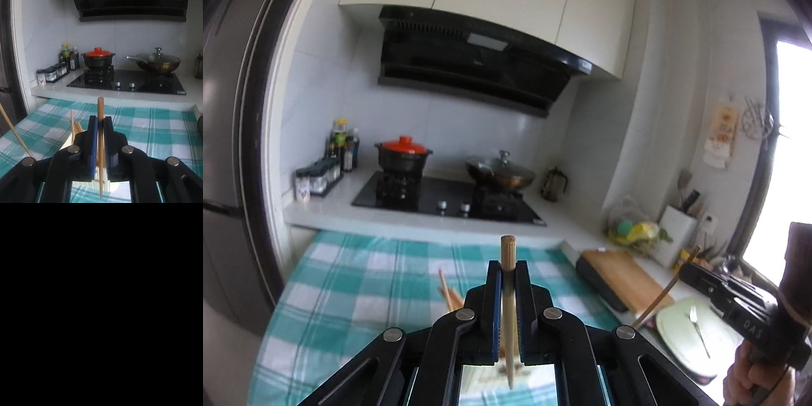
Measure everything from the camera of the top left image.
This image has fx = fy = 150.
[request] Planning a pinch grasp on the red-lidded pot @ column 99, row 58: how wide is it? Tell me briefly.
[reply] It's about 8.0 inches across.
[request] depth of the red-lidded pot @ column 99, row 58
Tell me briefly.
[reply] The red-lidded pot @ column 99, row 58 sits about 39.3 inches away.
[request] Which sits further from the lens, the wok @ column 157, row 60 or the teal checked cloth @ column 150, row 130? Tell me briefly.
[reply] The wok is more distant.
